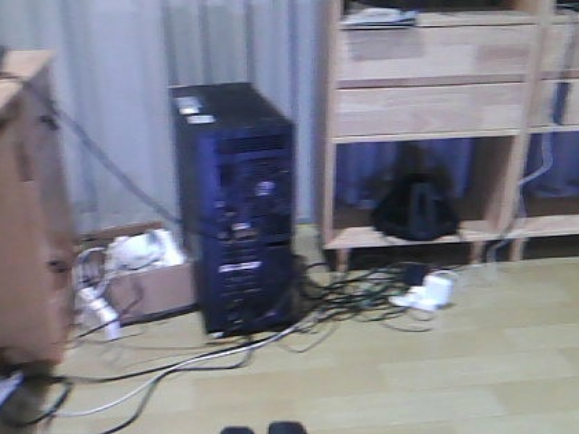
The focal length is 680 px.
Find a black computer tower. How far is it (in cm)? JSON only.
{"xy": [236, 148], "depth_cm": 164.4}
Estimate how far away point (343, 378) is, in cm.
172.0
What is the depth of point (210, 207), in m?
1.707
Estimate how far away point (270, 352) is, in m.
1.833
